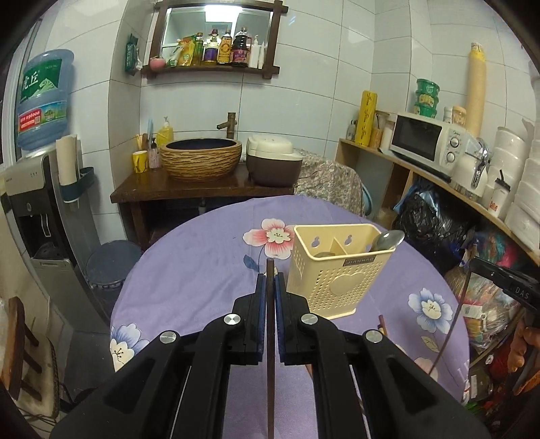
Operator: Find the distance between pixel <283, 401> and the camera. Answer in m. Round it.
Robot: That's 0.20 m.
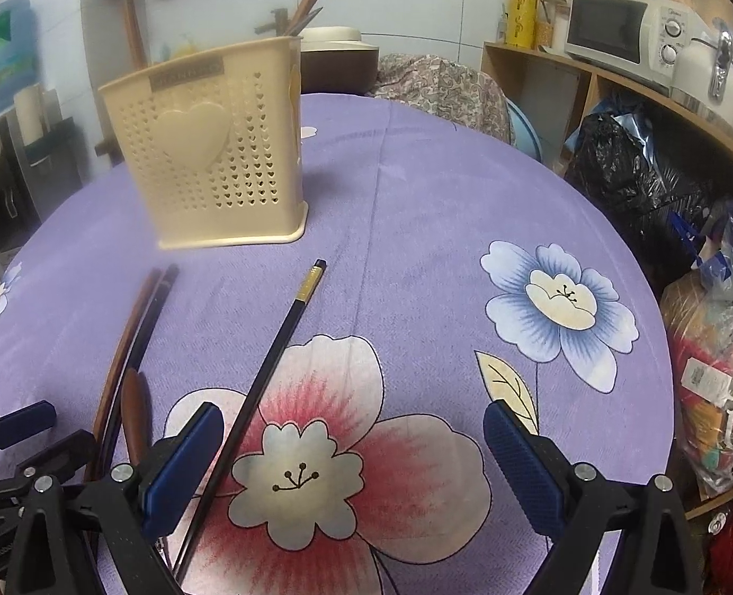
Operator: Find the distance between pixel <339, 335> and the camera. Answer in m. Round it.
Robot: That's 0.19 m.
